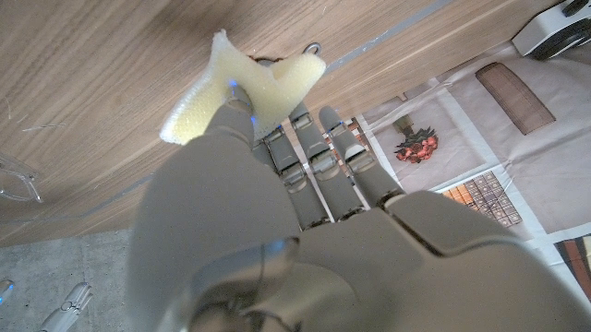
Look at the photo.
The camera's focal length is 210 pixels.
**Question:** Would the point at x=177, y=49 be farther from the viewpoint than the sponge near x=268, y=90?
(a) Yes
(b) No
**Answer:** (a) Yes

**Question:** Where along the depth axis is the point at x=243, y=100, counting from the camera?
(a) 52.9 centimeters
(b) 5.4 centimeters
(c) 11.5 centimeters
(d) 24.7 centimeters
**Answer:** (c) 11.5 centimeters

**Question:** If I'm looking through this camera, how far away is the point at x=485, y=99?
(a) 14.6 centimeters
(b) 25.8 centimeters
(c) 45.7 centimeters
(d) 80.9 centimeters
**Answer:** (c) 45.7 centimeters

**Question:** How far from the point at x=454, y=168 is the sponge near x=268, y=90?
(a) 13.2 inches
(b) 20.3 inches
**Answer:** (b) 20.3 inches

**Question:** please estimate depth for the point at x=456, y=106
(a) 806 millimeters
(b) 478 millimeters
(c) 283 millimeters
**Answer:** (b) 478 millimeters

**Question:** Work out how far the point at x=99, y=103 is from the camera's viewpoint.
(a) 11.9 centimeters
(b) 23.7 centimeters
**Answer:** (b) 23.7 centimeters

